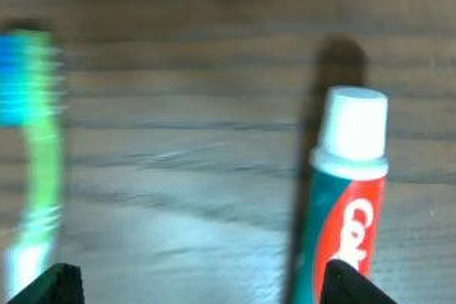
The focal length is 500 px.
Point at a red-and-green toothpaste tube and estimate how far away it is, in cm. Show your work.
Pixel: (348, 163)
Edges: (305, 233), (375, 244)
Span in the image = √((375 - 305)² + (244 - 233)²) = 71 px
True span ≈ 2.0 cm
Depth = focal length · true span / span in the image = 500 · 2.0 / 71 = 14.1 cm
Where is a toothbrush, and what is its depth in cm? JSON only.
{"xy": [19, 52], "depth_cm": 15.4}
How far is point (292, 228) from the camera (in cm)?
16.9
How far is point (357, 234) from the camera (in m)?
0.14
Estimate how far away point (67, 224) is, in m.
0.17
